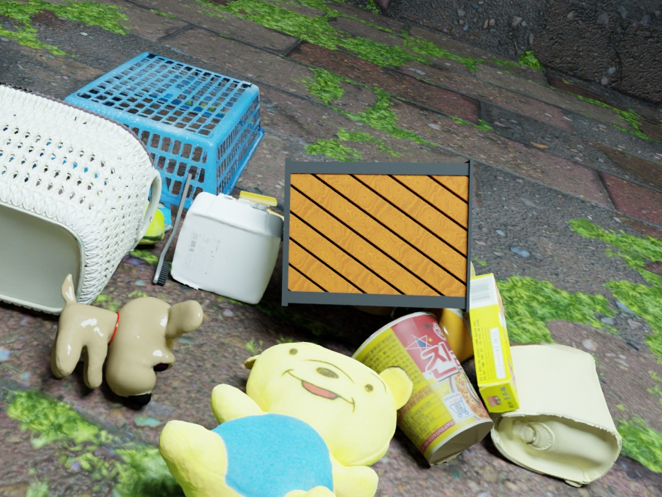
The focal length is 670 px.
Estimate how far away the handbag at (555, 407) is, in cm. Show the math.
Edge pixels: (566, 345), (567, 483)
Physical size ≈ 13.7 cm
Size in the image = √((567 - 566)² + (483 - 345)²) = 138 px
Distance = focal length × physical size / size in the image = 670 × 13.7 / 138 = 66.5 cm
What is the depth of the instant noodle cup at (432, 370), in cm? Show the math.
Edge pixels: (383, 325), (465, 449)
Physical size ≈ 13.8 cm
Size in the image = √((465 - 383)² + (449 - 325)²) = 149 px
Distance = focal length × physical size / size in the image = 670 × 13.8 / 149 = 62.1 cm
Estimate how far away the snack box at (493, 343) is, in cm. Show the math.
Edge pixels: (480, 275), (501, 413)
Physical size ≈ 13.6 cm
Size in the image = √((501 - 480)² + (413 - 275)²) = 140 px
Distance = focal length × physical size / size in the image = 670 × 13.6 / 140 = 65.1 cm
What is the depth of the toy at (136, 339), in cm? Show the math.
Edge pixels: (61, 290), (203, 319)
Physical size ≈ 12.3 cm
Size in the image = √((203 - 61)² + (319 - 290)²) = 145 px
Distance = focal length × physical size / size in the image = 670 × 12.3 / 145 = 56.8 cm
